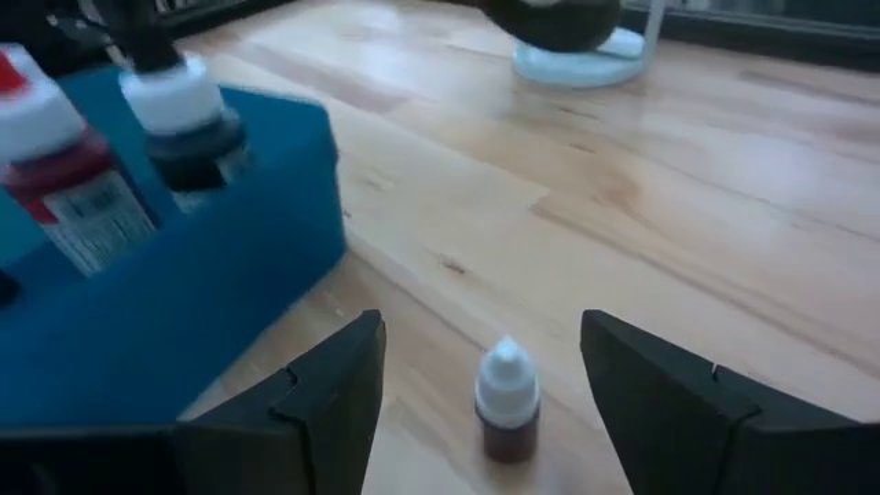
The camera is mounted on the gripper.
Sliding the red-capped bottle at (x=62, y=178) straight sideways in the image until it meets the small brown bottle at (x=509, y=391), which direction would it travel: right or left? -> right
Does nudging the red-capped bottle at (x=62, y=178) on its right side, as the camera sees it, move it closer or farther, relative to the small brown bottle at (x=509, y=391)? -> farther
